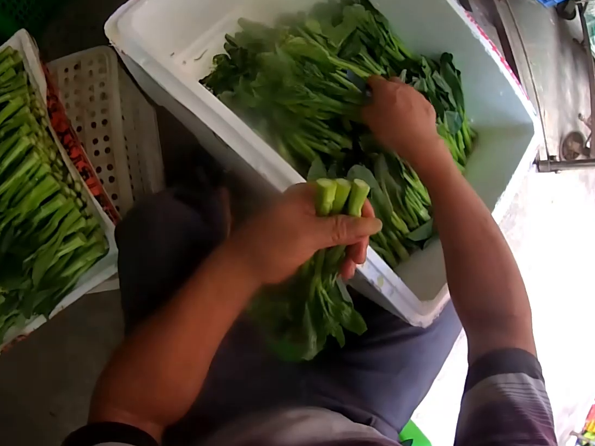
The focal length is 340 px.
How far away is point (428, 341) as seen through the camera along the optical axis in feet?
1.59

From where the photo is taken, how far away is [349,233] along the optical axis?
0.908 ft

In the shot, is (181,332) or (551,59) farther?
(551,59)

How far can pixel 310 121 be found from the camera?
50.8 centimetres

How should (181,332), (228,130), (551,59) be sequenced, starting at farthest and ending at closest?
(551,59)
(228,130)
(181,332)

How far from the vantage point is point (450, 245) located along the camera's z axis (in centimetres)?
35.9

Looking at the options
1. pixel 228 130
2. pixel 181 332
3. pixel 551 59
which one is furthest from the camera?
pixel 551 59

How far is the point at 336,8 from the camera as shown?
52.5cm

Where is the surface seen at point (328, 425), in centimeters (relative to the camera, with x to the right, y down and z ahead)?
(4.1, 23.8, 34.1)

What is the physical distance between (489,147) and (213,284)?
605 mm

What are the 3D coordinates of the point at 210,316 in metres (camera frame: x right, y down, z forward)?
(-0.082, 0.090, 0.303)

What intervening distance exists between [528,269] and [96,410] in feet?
5.35

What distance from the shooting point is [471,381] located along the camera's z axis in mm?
286

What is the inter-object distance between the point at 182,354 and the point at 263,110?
339mm

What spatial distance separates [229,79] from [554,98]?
4.989 ft

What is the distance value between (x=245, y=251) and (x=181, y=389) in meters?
0.17

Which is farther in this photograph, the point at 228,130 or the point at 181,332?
the point at 228,130

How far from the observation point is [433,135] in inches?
14.20

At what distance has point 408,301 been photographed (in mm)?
409

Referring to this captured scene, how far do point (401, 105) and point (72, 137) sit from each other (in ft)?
1.44

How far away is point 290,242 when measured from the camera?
274 mm

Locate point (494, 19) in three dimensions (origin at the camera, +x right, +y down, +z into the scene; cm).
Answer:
(61.4, -61.1, 74.7)
